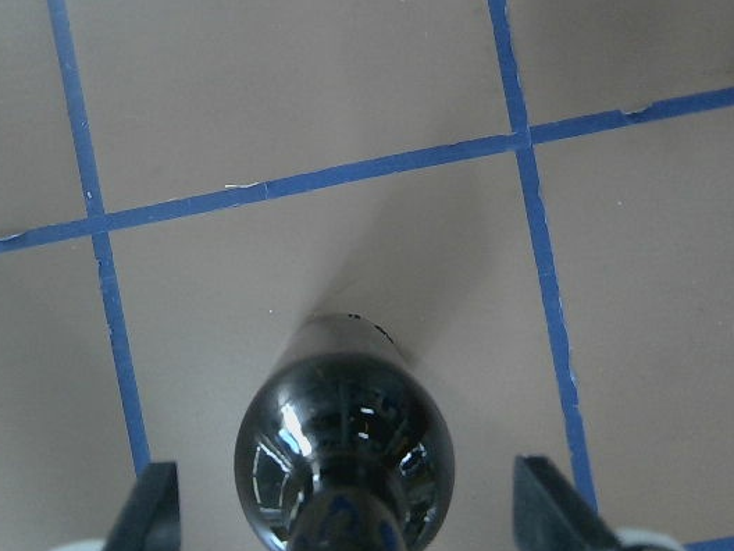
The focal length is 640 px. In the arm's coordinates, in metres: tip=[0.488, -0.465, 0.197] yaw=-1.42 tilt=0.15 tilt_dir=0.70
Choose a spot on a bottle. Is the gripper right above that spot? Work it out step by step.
Bottle: at (342, 445)
Spot straight below the gripper: (343, 481)
Gap right in the image ~ -0.001 m
Gap up in the image ~ 0.001 m
Image right, in the arm's axes = (cos(yaw), sin(yaw)) = (cos(-1.42), sin(-1.42)) = (0.150, -0.989)
Image up, in the arm's axes = (-sin(yaw), cos(yaw)) = (0.989, 0.150)
Move = gap right * image right + gap up * image up = -0.001 * (0.150, -0.989) + 0.001 * (0.989, 0.150) = (0.001, 0.001) m
Target = tip + move = (0.488, -0.465) + (0.001, 0.001) = (0.489, -0.464) m
Length of the move = sqrt(0.001**2 + 0.001**2) = 0.001 m
Lined up (within 0.02 m)? 0.001 < 0.02, so yes
